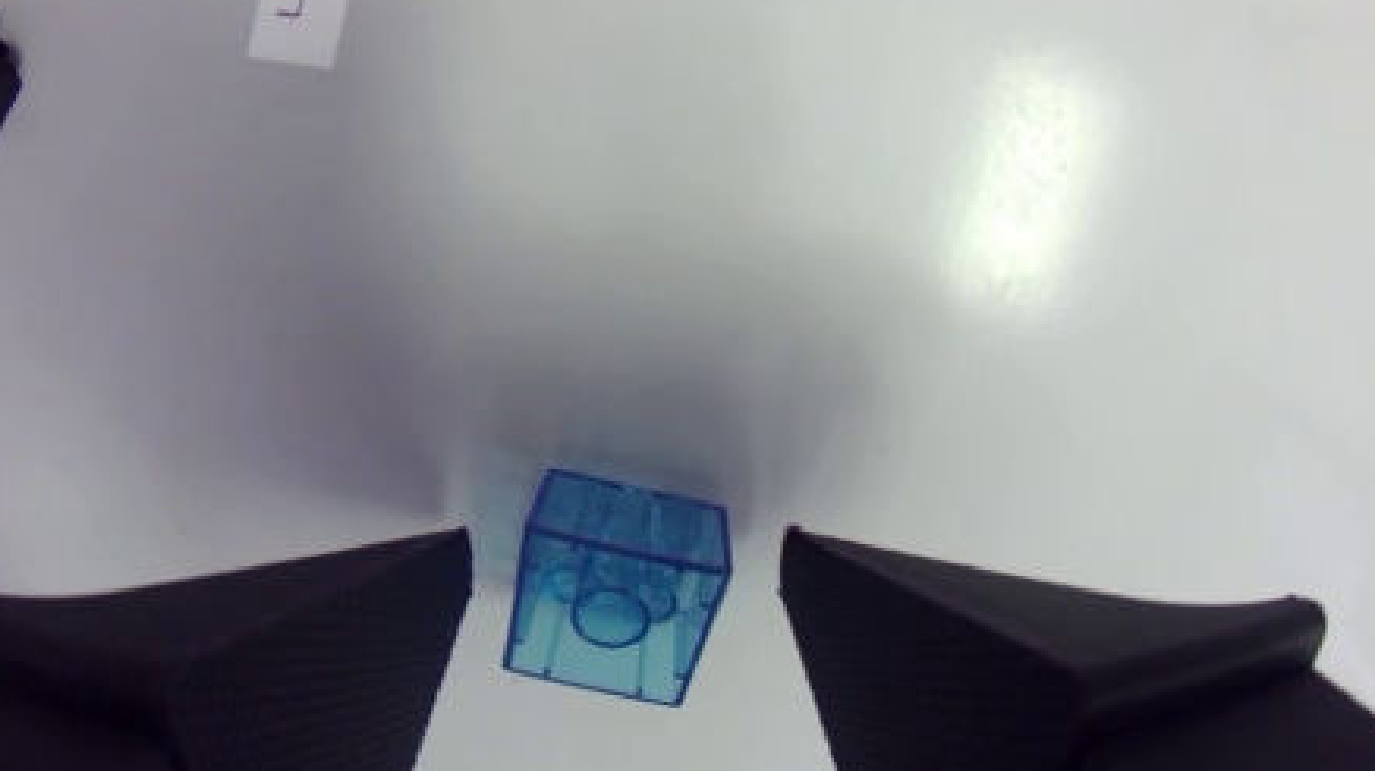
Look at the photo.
Question: Find the depth of the blue brick.
Answer: 107 millimeters

Question: I'm about to grab the blue brick. How wide is it?
Answer: 32 millimeters

